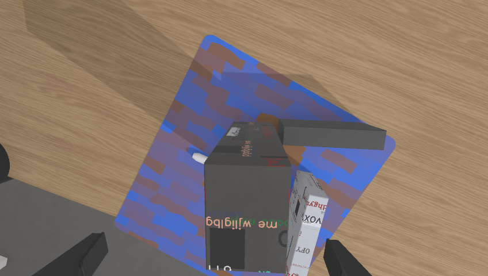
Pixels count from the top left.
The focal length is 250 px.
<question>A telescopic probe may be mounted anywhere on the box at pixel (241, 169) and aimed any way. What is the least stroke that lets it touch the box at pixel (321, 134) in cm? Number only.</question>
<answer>0.8</answer>
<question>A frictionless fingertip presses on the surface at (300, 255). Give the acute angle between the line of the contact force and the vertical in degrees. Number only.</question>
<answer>0</answer>
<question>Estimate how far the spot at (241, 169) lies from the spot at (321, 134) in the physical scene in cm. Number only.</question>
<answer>16.2</answer>
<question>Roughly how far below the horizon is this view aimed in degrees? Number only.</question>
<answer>78</answer>
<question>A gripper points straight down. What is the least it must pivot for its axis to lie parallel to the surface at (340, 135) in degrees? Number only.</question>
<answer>90</answer>
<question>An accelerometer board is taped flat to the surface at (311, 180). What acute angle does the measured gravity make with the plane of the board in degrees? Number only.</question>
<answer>0</answer>
